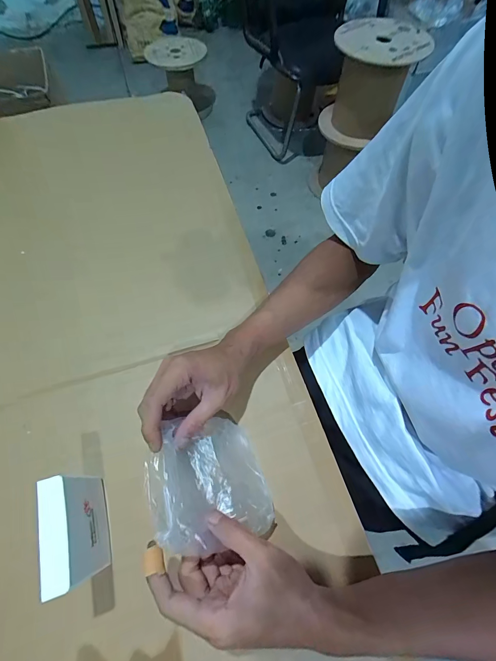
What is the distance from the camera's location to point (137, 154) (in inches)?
34.97

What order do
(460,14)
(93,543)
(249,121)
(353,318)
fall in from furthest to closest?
(249,121), (460,14), (353,318), (93,543)

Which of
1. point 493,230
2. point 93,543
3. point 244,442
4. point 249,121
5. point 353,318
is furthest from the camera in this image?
point 249,121

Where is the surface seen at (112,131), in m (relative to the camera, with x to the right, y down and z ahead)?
(-0.339, -0.498, 0.777)

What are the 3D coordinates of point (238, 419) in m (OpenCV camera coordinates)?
(-0.011, 0.109, 0.378)

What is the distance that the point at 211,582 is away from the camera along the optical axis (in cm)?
27.9

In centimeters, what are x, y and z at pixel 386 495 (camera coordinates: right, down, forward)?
(17.3, 20.6, 38.7)

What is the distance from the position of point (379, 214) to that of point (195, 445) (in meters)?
0.316

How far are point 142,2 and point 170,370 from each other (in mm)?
2542

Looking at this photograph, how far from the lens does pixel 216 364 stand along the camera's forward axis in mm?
324

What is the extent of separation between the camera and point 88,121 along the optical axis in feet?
2.422

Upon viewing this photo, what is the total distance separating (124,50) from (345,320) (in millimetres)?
2640

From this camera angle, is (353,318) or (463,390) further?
(353,318)

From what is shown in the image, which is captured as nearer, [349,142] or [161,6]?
[349,142]

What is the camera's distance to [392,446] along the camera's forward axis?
37.6 cm

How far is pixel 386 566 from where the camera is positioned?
46.3 centimetres

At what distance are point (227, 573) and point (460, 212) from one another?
38.2cm

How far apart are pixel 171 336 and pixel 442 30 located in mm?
1739

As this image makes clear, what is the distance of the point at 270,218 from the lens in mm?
1598

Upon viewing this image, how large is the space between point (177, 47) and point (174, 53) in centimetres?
3.6

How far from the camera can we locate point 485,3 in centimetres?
131.6

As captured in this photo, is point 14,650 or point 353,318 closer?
point 14,650

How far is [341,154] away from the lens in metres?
1.677
